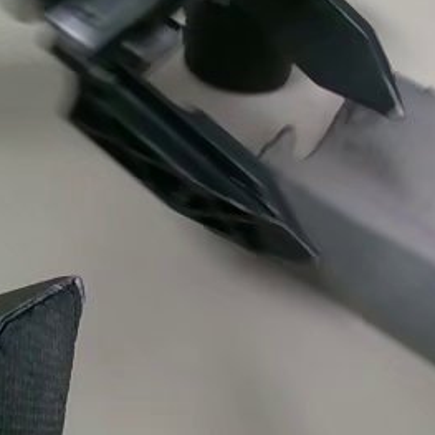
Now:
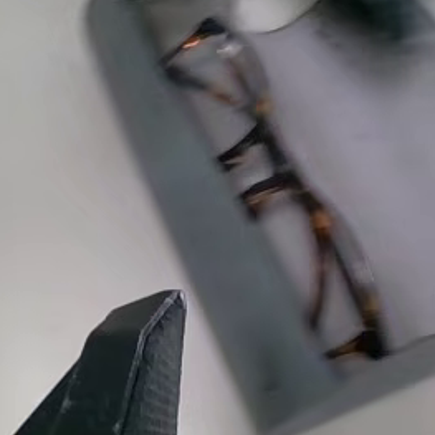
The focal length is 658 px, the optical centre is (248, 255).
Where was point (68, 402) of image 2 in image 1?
on the gripper
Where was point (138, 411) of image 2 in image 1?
on the gripper
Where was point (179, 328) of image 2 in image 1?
on the gripper
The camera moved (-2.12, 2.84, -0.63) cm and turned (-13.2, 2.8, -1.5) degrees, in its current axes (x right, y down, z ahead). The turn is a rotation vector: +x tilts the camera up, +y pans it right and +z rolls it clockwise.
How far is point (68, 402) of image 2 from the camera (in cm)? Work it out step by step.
Match in image 1: it moves with the camera, so can't triangulate
Depth by eye ≈ 6.8 cm
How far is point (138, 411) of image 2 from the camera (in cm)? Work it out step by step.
Match in image 1: it moves with the camera, so can't triangulate
Depth by eye ≈ 7.0 cm
